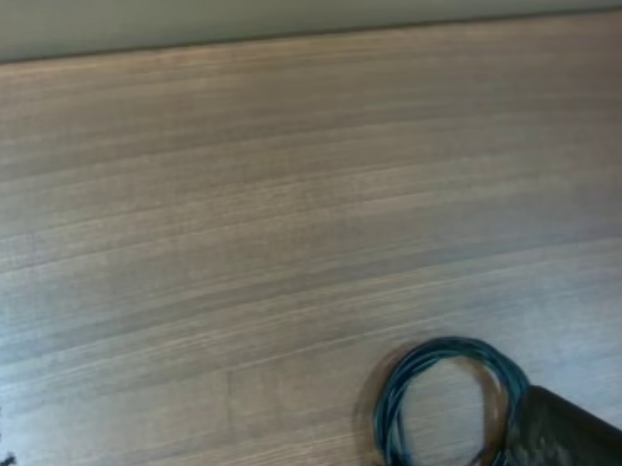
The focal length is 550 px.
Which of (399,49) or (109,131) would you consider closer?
(109,131)

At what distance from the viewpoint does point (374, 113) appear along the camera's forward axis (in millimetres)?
500

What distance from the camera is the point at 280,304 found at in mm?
435

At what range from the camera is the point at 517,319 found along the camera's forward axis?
0.478 metres

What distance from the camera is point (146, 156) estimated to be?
1.445 feet

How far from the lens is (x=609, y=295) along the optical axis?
1.655 feet

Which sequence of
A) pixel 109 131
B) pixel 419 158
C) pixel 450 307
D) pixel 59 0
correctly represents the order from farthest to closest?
pixel 419 158
pixel 450 307
pixel 109 131
pixel 59 0

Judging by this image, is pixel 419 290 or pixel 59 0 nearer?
pixel 59 0

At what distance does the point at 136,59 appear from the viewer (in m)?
0.460

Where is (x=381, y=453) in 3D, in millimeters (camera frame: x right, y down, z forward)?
(51, 163, 413)

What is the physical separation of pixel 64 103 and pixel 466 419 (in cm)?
41.7

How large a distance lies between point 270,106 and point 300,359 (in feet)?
0.716

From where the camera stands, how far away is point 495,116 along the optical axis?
52.9 centimetres

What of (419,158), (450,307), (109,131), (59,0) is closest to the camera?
(59,0)

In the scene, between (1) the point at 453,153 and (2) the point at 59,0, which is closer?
(2) the point at 59,0

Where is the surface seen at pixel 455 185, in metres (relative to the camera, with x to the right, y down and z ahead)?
(0.127, -0.043, 0.499)

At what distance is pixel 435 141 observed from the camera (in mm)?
507

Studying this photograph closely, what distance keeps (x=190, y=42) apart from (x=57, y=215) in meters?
0.195

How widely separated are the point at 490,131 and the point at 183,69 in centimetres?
28.9

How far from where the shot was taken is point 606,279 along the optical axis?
50.9cm

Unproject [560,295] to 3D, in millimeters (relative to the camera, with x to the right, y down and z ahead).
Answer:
(215, 54, 494)

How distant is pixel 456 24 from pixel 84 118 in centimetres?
36.9

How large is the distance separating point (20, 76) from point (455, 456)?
46.8cm
